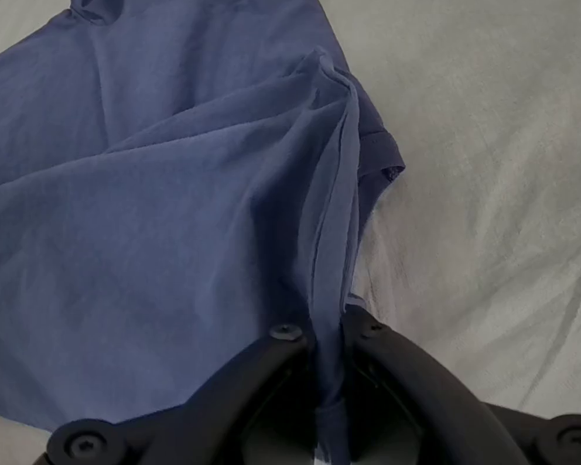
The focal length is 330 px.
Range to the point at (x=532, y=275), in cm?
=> 13.1 centimetres.
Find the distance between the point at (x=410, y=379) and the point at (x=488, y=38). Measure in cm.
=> 20.2 centimetres.
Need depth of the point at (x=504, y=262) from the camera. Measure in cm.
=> 13.6 centimetres.
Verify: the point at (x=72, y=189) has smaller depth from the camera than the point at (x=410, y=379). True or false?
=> False.
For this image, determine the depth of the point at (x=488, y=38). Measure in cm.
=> 15.8 centimetres.
